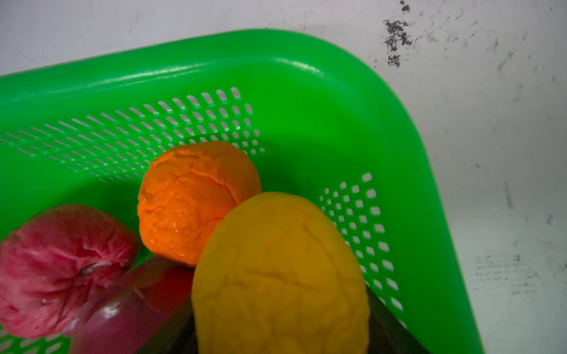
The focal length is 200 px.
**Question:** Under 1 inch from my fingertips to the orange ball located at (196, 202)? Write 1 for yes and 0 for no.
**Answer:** 0

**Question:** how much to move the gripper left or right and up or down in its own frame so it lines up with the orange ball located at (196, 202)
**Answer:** left by 4.3 cm, then up by 3.2 cm

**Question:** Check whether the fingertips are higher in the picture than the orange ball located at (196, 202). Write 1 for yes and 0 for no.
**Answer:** 0

